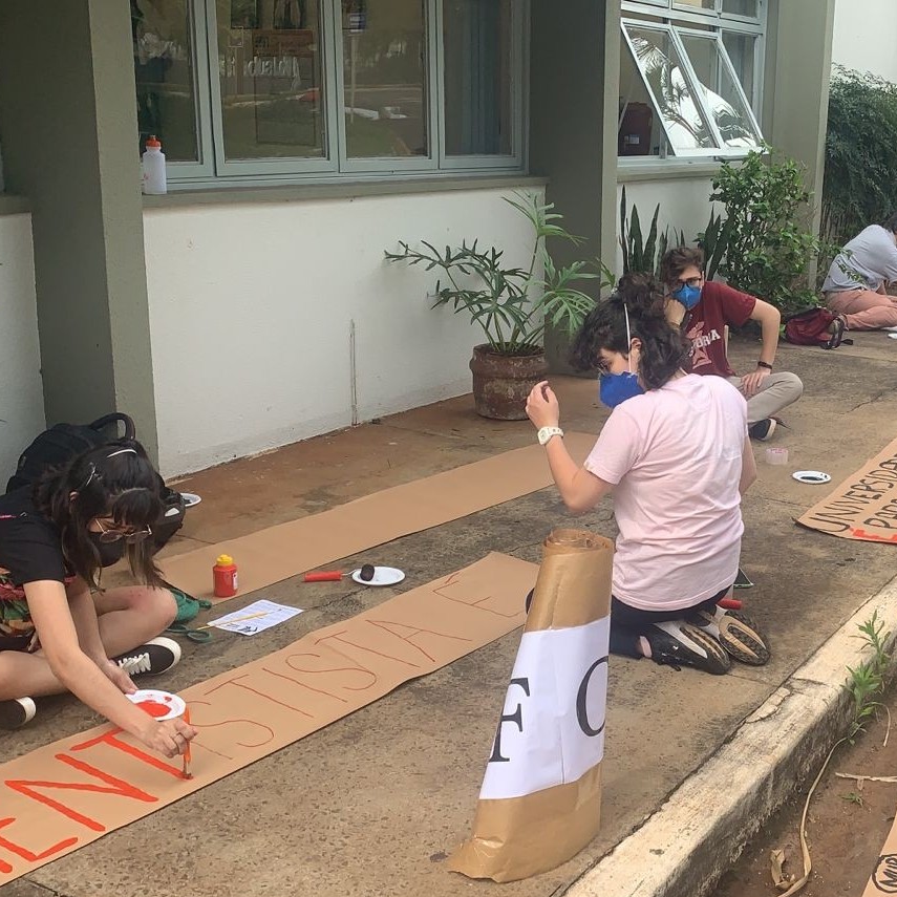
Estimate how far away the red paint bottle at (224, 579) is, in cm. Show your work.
Endpoints: (224, 553), (224, 598)
Physical span ≈ 16.3 cm
Span in the image = 598 − 553 = 45 px
Focal length ≈ 1200 px
Distance = focal length × physical span / span in the image = 1200 × 16.3 / 45 = 434.7 cm
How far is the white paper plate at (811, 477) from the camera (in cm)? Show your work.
Endpoints: (791, 477), (831, 477)
Physical span ≈ 19.2 cm
Span in the image = 831 − 791 = 40 px
Distance = focal length × physical span / span in the image = 1200 × 19.2 / 40 = 576.0 cm
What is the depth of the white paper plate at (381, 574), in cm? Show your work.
Endpoints: (350, 575), (405, 577)
Physical span ≈ 20.6 cm
Span in the image = √((405 − 350)² + (577 − 575)²) = 55 px
Distance = focal length × physical span / span in the image = 1200 × 20.6 / 55 = 449.5 cm
